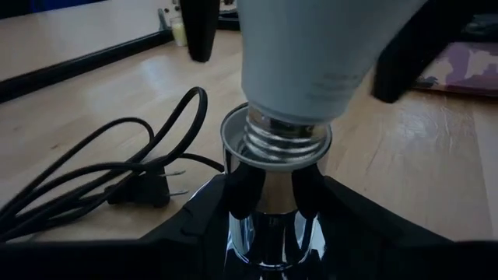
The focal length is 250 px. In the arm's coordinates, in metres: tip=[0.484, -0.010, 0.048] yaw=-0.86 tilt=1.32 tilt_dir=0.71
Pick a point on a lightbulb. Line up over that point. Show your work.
Lightbulb: pixel (311, 54)
Where the gripper would land: (269, 255)
Gap right in the image ≈ 0.006 m
Gap up in the image ≈ -0.018 m, ignoring height (the point only appears above the landing spot because of the viewpoint)
Image right, in the arm's axes = (cos(yaw), sin(yaw)) = (cos(-0.86), sin(-0.86)) = (0.652, -0.758)
Image up, in the arm's axes = (-sin(yaw), cos(yaw)) = (0.758, 0.652)
Move = gap right * image right + gap up * image up = 0.006 * (0.652, -0.758) + (-0.018) * (0.758, 0.652) = (-0.010, -0.016) m
Goal = tip + move = (0.484, -0.010) + (-0.010, -0.016) = (0.474, -0.026) m
Distance to move = sqrt((-0.010)^2 + (-0.016)^2) = 0.019 m
Already lined up (within 0.02 m)? 0.019 < 0.02, so yes
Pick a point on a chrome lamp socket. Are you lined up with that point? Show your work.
Chrome lamp socket: pixel (268, 234)
Where the gripper would land: (269, 255)
Gap right in the image ≈ -0.002 m
Gap up in the image ≈ -0.016 m, ignoring height (the point only appears above the landing spot because of the viewpoint)
Image right, in the arm's axes = (cos(yaw), sin(yaw)) = (cos(-0.86), sin(-0.86)) = (0.652, -0.758)
Image up, in the arm's axes = (-sin(yaw), cos(yaw)) = (0.758, 0.652)
Move = gap right * image right + gap up * image up = -0.002 * (0.652, -0.758) + (-0.016) * (0.758, 0.652) = (-0.013, -0.009) m
Goal = tip + move = (0.484, -0.010) + (-0.013, -0.009) = (0.471, -0.019) m
Distance to move = sqrt((-0.013)^2 + (-0.009)^2) = 0.016 m
Lined up (within 0.02 m)? 0.016 < 0.02, so yes
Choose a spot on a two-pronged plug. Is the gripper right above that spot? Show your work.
Two-pronged plug: pixel (149, 189)
Where the gripper would land: (269, 255)
Gap right in the image ≈ -0.076 m
Gap up in the image ≈ 0.038 m
Image right, in the arm's axes = (cos(yaw), sin(yaw)) = (cos(-0.86), sin(-0.86)) = (0.652, -0.758)
Image up, in the arm's axes = (-sin(yaw), cos(yaw)) = (0.758, 0.652)
Move = gap right * image right + gap up * image up = -0.076 * (0.652, -0.758) + 0.038 * (0.758, 0.652) = (-0.021, 0.082) m
Goal = tip + move = (0.484, -0.010) + (-0.021, 0.082) = (0.463, 0.072) m
Distance to move = sqrt((-0.021)^2 + 0.082^2) = 0.085 m
Lined up (within 0.02 m)? 0.085 >= 0.02, so no
